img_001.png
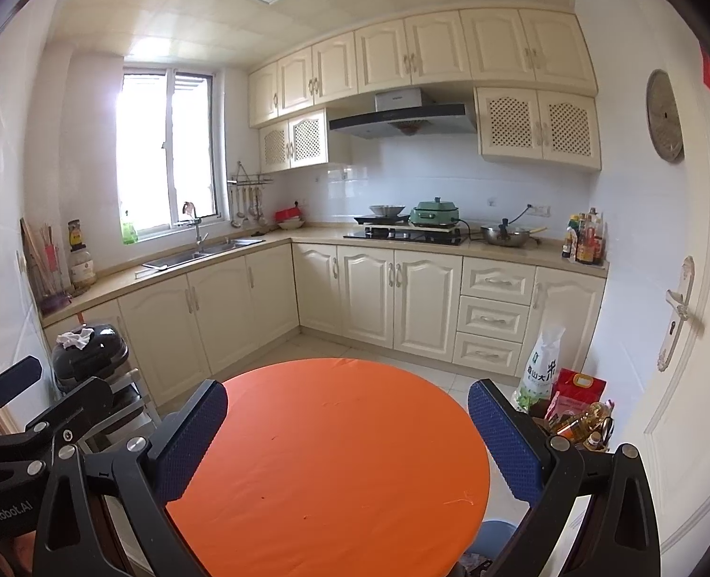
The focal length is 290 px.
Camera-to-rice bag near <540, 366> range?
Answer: about 1.14 meters
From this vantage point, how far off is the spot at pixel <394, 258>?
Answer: about 1.71 meters
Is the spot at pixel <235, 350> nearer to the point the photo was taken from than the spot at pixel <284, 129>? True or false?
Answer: true
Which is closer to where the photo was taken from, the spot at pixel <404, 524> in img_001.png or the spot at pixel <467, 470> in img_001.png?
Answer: the spot at pixel <404, 524> in img_001.png
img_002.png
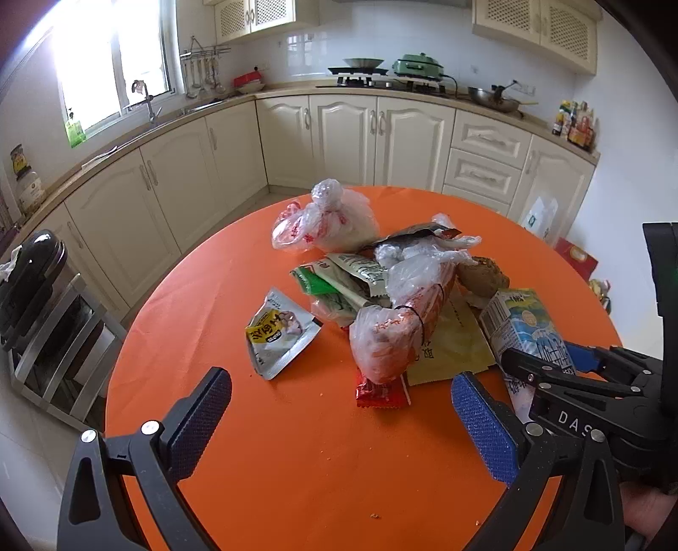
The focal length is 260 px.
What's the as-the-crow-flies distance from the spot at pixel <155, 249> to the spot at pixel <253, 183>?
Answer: about 0.90 meters
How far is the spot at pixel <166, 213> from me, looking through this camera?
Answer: about 1.19 meters
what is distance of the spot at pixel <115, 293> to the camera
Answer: about 1.00 meters
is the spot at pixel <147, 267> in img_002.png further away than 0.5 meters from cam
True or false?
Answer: true
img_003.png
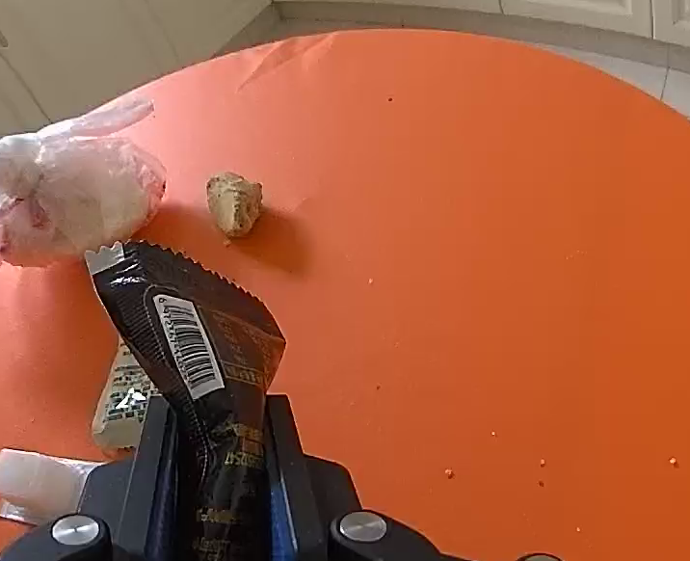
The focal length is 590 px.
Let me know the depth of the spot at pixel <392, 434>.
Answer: about 0.19 meters
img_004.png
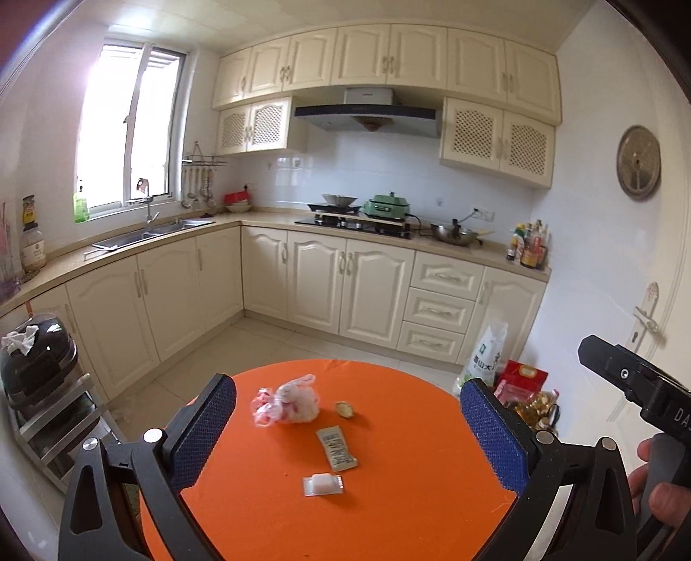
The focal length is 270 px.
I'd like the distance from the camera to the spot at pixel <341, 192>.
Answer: about 1.72 meters
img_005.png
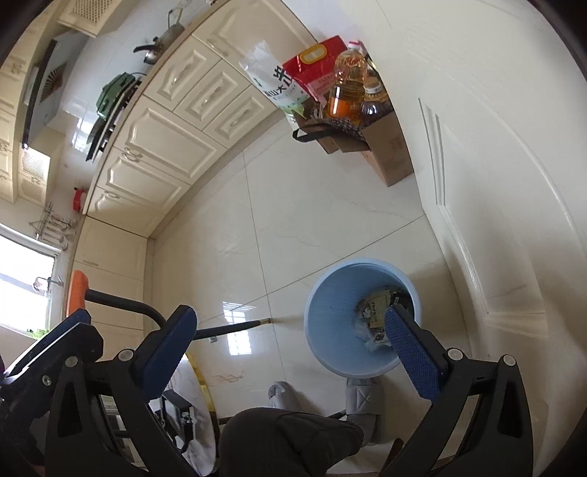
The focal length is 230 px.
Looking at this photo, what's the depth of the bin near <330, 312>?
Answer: about 0.52 meters
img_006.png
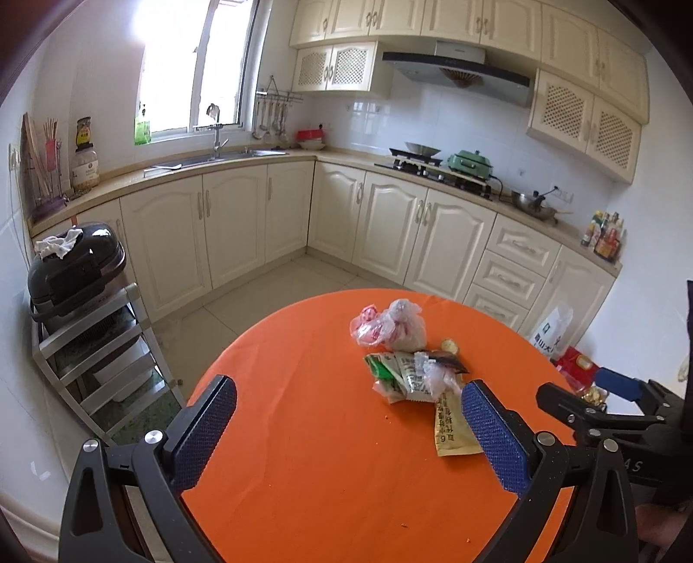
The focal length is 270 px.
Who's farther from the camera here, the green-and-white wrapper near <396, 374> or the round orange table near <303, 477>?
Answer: the green-and-white wrapper
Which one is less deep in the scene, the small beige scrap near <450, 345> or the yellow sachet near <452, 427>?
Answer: the yellow sachet
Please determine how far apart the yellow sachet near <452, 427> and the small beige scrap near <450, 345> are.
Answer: about 0.17 meters
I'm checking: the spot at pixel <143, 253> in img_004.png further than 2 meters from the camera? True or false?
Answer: false
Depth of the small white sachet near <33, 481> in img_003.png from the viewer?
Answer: about 0.18 meters
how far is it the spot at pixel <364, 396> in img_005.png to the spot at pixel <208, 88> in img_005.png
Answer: about 1.46 meters
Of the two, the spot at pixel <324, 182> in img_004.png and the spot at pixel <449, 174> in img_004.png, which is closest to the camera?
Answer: the spot at pixel <449, 174> in img_004.png
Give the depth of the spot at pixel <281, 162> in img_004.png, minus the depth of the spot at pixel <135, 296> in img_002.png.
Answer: 0.61 meters
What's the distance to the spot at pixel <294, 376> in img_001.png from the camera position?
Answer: about 0.63 meters
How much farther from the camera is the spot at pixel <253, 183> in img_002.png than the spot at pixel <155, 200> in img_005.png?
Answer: 0.27 meters
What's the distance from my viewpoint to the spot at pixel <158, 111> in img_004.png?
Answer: about 1.33 meters
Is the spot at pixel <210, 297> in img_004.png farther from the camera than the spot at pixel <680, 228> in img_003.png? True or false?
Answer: true
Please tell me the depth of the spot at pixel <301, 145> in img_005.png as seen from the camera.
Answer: about 1.05 meters
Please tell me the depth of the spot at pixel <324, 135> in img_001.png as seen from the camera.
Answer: about 1.99 meters
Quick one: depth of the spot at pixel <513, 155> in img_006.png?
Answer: about 1.53 meters
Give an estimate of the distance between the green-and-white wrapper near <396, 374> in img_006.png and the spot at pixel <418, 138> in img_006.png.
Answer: about 2.18 meters
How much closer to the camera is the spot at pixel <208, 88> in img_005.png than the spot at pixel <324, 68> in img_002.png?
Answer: 0.59 meters
